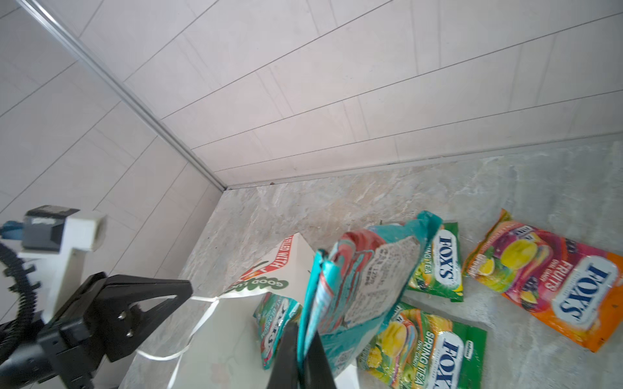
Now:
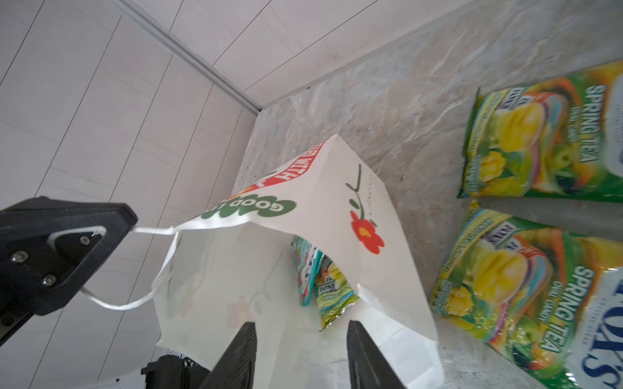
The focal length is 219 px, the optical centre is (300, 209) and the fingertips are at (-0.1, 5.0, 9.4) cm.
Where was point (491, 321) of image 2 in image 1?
[391, 369]
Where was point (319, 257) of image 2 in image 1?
[283, 324]
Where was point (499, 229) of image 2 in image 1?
[393, 308]
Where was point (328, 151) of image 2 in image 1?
[296, 247]
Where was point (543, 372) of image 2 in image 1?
out of view
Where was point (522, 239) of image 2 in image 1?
[403, 315]
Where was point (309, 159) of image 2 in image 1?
[286, 253]
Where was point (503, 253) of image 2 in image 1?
[395, 323]
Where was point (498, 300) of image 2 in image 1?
[394, 354]
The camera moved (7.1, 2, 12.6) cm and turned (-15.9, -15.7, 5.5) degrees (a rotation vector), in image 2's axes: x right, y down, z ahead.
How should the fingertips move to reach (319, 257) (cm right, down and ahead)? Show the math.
Same point in image 1: (283, 324)
Lens distortion: small
With the camera's turn undone = (283, 324) rotated by (15.9, 15.7, -5.5) degrees = (350, 254)
Disparity in x = 350 - 319 = 31 px
Pixels from centre = 350 - 300 = 50 px
Depth = (focal length * move right - pixels from centre * move ahead) / disparity = (219 * 7.1 - 50 * 12.6) / 31 = (1554.9 - 630) / 31 = 924.9 / 31 = 29.8 cm
Right of the camera: about 2.6 cm
Down from the camera: about 6.1 cm
Offset = (right, down, depth) - fingertips = (2.6, 6.1, 29.8) - (-0.1, 5.0, 9.4) = (2.7, 1.1, 20.4) cm
Between the fingers? no
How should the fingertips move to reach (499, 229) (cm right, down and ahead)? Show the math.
Same point in image 1: (393, 308)
Lens distortion: small
With the camera's turn undone = (393, 308) rotated by (15.9, 15.7, -5.5) degrees = (471, 239)
Disparity in x = 471 - 499 = -28 px
Pixels from centre = 471 - 300 = 171 px
Depth = (focal length * move right - pixels from centre * move ahead) / disparity = (219 * 7.1 - 171 * 12.6) / (-28) = (1554.9 - 2154.6) / (-28) = -599.7 / (-28) = 21.4 cm
Right of the camera: about 19.6 cm
Down from the camera: about 1.8 cm
Offset = (right, down, depth) - fingertips = (19.6, 1.8, 21.4) - (-0.1, 5.0, 9.4) = (19.7, -3.2, 12.0) cm
Between the fingers? no
